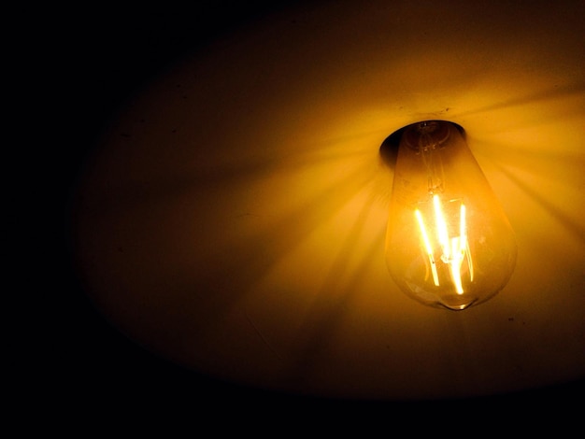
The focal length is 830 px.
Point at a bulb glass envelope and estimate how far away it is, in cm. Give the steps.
Location: (446, 221)
Endpoints: (423, 122), (464, 307)
Span in pixels = √((464 − 423)² + (307 − 122)²) = 189 px
Physical span ≈ 9.7 cm
Depth = focal length × physical span ÷ span in pixels = 830 × 9.7 ÷ 189 = 42.6 cm
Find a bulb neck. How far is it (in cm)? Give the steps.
Location: (427, 135)
Endpoints: (403, 140), (449, 131)
Span in pixels = √((449 − 403)² + (140 − 131)²) = 47 px
Physical span ≈ 2.5 cm
Depth = focal length × physical span ÷ span in pixels = 830 × 2.5 ÷ 47 = 44.1 cm
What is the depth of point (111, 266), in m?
0.406
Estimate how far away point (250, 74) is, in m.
0.337
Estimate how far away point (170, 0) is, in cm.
32.9
